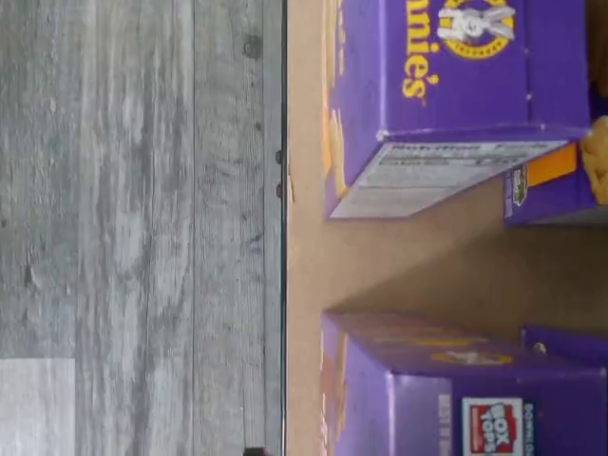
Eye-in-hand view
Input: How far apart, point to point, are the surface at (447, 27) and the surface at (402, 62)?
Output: about 0.5 in
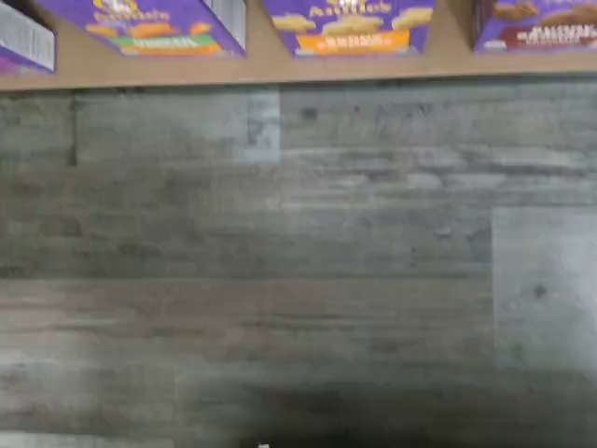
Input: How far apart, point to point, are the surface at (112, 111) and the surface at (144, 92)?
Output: about 1.9 in
